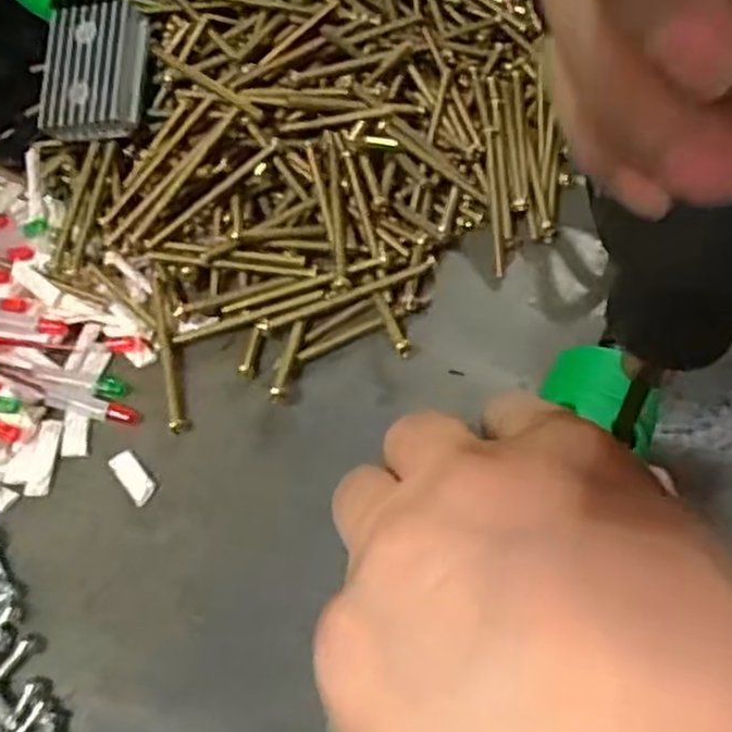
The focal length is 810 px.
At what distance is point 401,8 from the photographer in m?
0.33

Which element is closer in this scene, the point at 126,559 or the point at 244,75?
the point at 126,559

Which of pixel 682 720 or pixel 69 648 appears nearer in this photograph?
pixel 682 720

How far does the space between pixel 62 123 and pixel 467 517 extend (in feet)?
0.69

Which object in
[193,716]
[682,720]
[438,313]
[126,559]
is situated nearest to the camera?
[682,720]

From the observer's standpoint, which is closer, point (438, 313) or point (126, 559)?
point (126, 559)

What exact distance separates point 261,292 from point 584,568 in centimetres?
16.7

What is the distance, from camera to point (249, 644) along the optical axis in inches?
8.34

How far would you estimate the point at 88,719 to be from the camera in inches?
7.96

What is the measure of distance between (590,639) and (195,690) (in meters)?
0.12

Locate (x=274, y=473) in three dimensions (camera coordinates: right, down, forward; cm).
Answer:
(-2.7, 3.2, 23.9)

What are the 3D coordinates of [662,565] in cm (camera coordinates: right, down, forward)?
(4.7, 3.1, 12.7)

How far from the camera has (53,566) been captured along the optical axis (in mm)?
225

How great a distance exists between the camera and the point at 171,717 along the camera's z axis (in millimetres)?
203

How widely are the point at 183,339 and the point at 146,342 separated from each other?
13mm

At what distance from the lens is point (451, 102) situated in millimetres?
296

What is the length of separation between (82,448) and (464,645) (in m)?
0.16

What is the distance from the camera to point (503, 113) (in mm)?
296

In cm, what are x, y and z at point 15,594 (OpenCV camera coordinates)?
(-9.3, 6.1, 21.7)

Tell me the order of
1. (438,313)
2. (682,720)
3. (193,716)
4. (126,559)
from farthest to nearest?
(438,313), (126,559), (193,716), (682,720)

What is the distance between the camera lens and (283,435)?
246mm

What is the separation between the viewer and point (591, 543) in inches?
5.12

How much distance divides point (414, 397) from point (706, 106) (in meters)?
0.15
